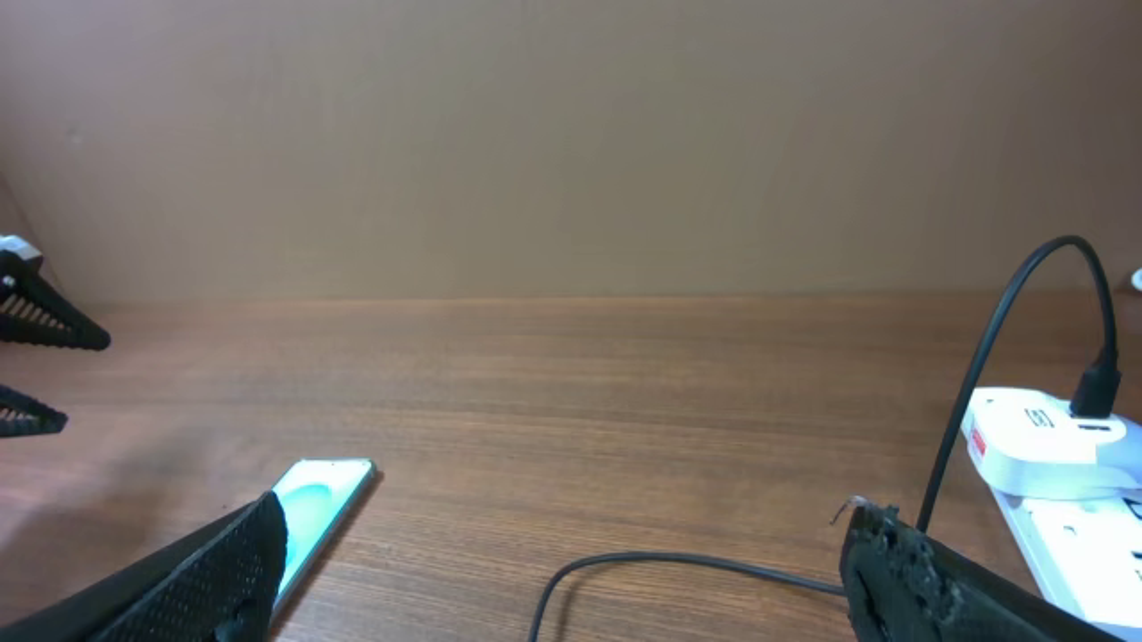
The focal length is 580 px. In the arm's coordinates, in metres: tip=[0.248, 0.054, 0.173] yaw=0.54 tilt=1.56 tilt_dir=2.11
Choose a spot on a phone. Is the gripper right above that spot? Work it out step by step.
Phone: pixel (320, 509)
Spot straight below the gripper: below the image
Offset right in the image ≈ -0.185 m
Offset up in the image ≈ 0.213 m
Image right, in the arm's axes = (cos(yaw), sin(yaw)) = (cos(0.54), sin(0.54)) = (0.858, 0.514)
Image up, in the arm's axes = (-sin(yaw), cos(yaw)) = (-0.514, 0.858)
Move = offset right × image right + offset up × image up = -0.185 × (0.858, 0.514) + 0.213 × (-0.514, 0.858) = (-0.268, 0.088) m
New position = tip + move = (0.248, 0.054) + (-0.268, 0.088) = (-0.020, 0.142) m
Distance to move = √((-0.268)² + 0.088²) = 0.282 m
Lined up (within 0.02 m)? 0.282 ≥ 0.02, so no
